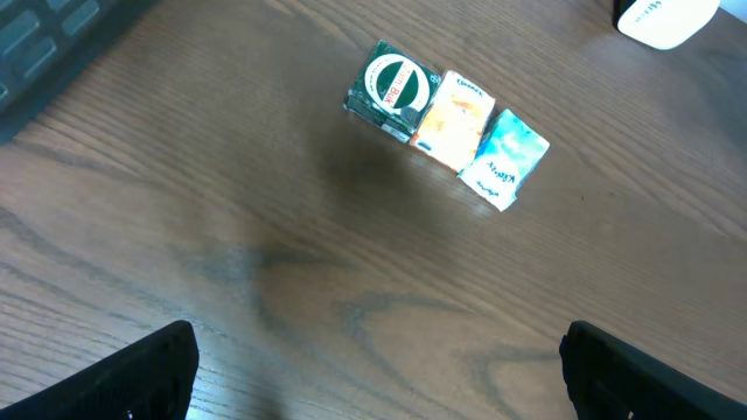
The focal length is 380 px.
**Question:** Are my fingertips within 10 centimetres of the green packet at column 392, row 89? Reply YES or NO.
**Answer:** NO

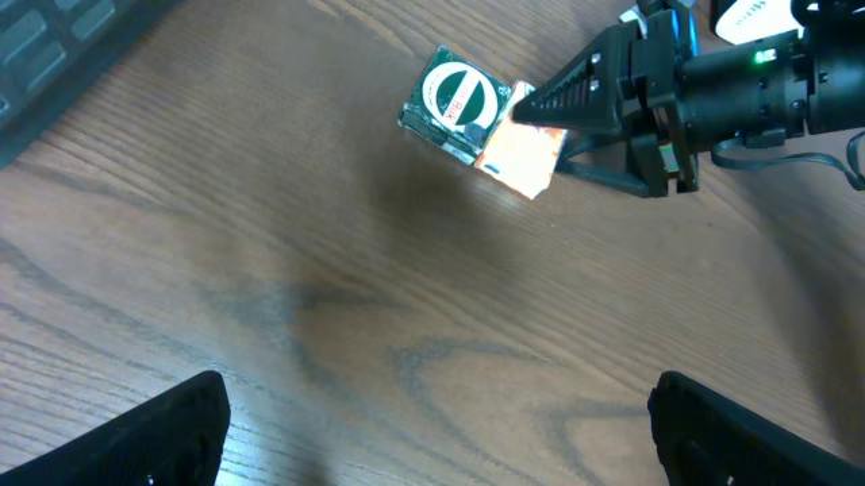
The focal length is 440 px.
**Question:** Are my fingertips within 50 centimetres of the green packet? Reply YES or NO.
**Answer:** YES

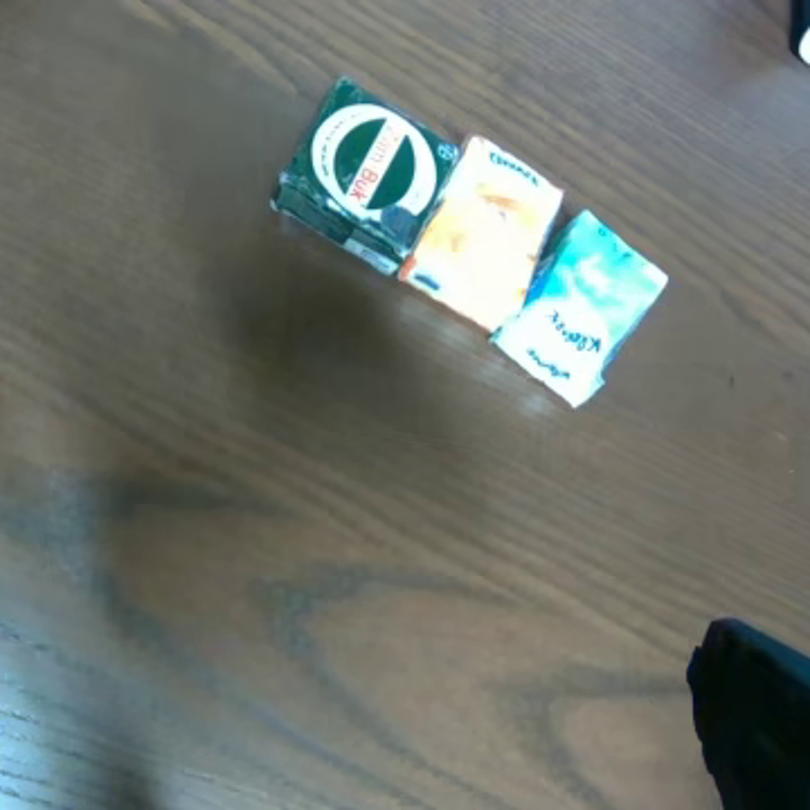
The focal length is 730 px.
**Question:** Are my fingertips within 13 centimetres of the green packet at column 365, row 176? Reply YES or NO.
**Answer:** NO

